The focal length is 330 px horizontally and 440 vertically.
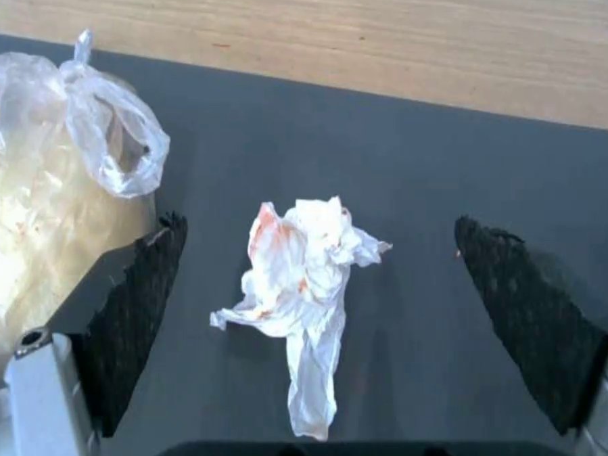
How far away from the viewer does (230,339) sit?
142mm

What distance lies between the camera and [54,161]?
11.1 centimetres

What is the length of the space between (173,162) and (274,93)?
72 millimetres

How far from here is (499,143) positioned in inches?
8.45

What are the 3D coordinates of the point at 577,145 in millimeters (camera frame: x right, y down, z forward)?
(183, -42, 224)

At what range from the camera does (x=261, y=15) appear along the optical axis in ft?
0.840

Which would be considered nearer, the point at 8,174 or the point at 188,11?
the point at 8,174

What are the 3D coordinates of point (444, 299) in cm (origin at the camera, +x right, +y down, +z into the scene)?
(6.9, 2.6, 16.4)

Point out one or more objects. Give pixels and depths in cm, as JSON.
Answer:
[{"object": "crumpled white tissue", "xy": [306, 287], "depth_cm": 12.9}]

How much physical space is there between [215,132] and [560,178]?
215mm

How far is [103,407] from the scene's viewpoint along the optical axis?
75mm

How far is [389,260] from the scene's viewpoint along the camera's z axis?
0.169 meters

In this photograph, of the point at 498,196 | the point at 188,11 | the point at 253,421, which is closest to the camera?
the point at 253,421

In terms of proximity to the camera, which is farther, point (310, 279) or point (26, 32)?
point (26, 32)

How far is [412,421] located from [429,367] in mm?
20

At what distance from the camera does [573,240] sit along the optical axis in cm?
19.0

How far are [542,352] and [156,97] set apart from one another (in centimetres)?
21.2

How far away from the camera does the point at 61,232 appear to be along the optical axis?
11.1 centimetres
